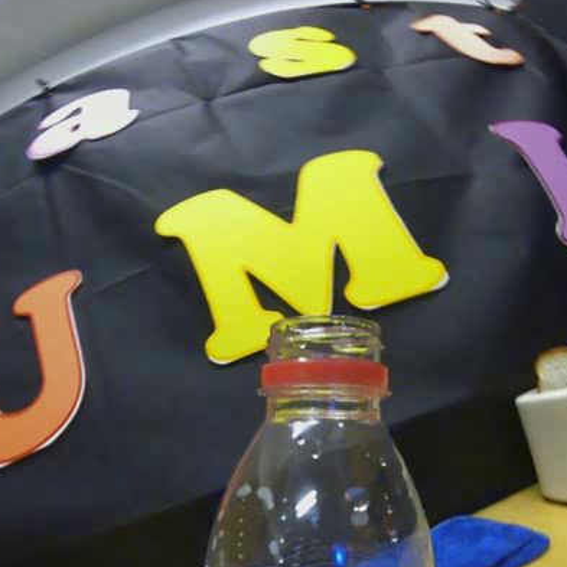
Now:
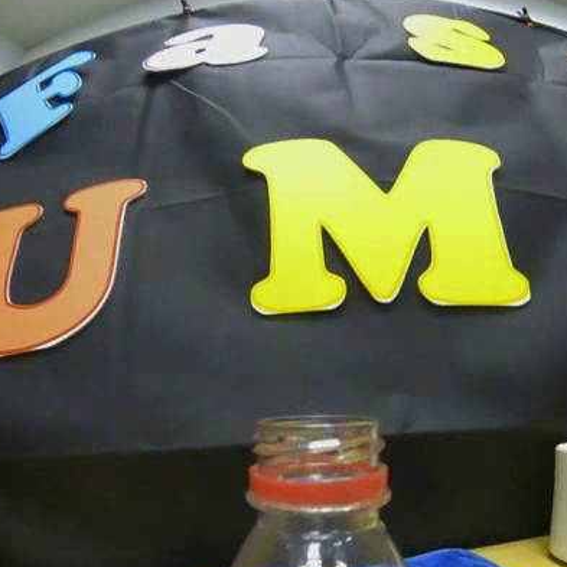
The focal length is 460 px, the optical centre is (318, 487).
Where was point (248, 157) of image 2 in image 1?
[160, 224]
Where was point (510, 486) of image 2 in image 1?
[486, 448]
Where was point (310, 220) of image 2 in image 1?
[234, 267]
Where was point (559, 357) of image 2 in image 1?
[491, 322]
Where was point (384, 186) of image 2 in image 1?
[286, 217]
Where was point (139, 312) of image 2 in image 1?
[115, 391]
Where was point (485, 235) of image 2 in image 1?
[390, 233]
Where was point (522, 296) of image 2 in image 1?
[441, 278]
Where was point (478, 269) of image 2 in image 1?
[393, 266]
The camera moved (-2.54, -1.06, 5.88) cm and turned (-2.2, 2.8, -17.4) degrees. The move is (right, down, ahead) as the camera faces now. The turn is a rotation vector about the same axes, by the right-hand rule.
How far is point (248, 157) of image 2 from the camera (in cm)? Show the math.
Same point in image 1: (160, 224)
Lens distortion: too large to triangulate
Depth by eye ≈ 42.5 cm
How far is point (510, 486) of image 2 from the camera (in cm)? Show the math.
Same point in image 1: (486, 448)
Lens distortion: too large to triangulate
Depth by eye ≈ 53.5 cm
